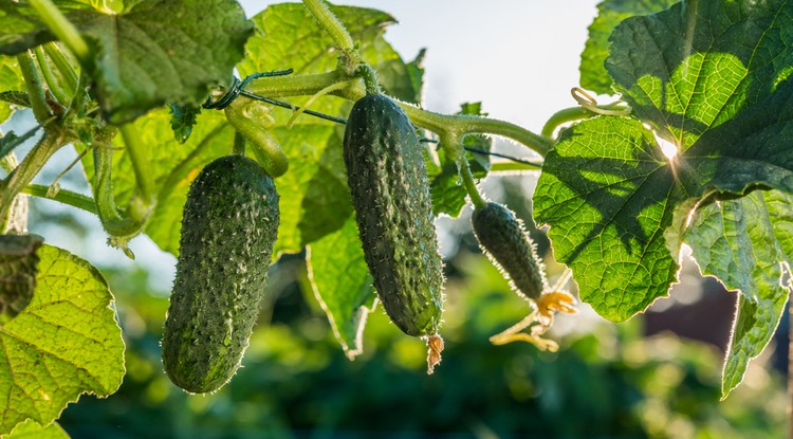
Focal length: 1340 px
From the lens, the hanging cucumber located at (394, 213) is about 52.3 centimeters away.
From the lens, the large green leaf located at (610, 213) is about 58.4 centimeters away.
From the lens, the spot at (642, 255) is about 58.8 centimeters away.
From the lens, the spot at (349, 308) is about 73.8 centimeters away.
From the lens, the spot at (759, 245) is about 59.4 centimeters away.
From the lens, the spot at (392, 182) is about 52.7 centimeters away.
